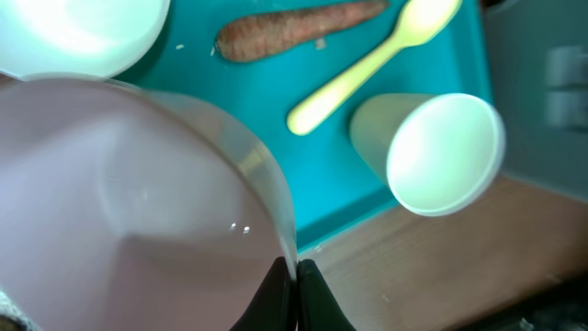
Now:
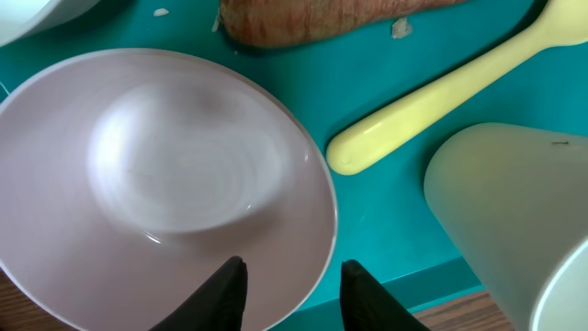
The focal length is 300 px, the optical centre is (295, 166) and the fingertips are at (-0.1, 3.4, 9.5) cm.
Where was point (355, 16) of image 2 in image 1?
[292, 41]
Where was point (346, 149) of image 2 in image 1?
[298, 118]
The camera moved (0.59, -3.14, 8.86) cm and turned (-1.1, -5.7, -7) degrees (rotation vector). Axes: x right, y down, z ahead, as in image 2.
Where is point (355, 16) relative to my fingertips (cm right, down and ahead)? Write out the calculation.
In image 1: (292, 41)
Lens distortion: small
Without the rotation = (292, 41) rotated by (1.1, 5.7, 7) degrees = (338, 36)
Disparity in y = 36 - 16 = 20 px
Pixels from centre = 36 - 166 = -130 px
Depth = (focal length × move down - pixels from centre × move ahead) / disparity = (300 × (-3.14) - (-130) × 8.86) / 20 = (-942 - (-1151.8)) / 20 = 209.8 / 20 = 10.5 cm
Right of the camera = (x - centre x) × depth / focal length = (355 - 295) × 10.5 / 300 = 2.1 cm
Down from the camera = (y - centre y) × depth / focal length = (16 - 166) × 10.5 / 300 = -5.2 cm
Offset = (right, down, depth) - fingertips = (2.1, -5.2, 10.5) - (-0.1, 3.4, 9.5) = (2.2, -8.6, 1.0) cm
Would closing now pinch that exact spot? no
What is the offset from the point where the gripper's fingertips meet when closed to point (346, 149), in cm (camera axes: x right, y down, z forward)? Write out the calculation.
In image 1: (298, 118)
Lens distortion: small
Without the rotation = (298, 118) rotated by (1.1, 5.7, 7) degrees = (334, 114)
Disparity in y = 114 - 149 = -35 px
Pixels from centre = 114 - 166 = -52 px
Depth = (focal length × move down - pixels from centre × move ahead) / disparity = (300 × (-3.14) - (-52) × 8.86) / (-35) = (-942 - (-460.72)) / (-35) = -481.28 / (-35) = 13.8 cm
Right of the camera = (x - centre x) × depth / focal length = (346 - 295) × 13.8 / 300 = 2.3 cm
Down from the camera = (y - centre y) × depth / focal length = (149 - 166) × 13.8 / 300 = -0.8 cm
Offset = (right, down, depth) - fingertips = (2.3, -0.8, 13.8) - (-0.1, 3.4, 9.5) = (2.4, -4.2, 4.3) cm
Would closing now pinch that exact spot? no
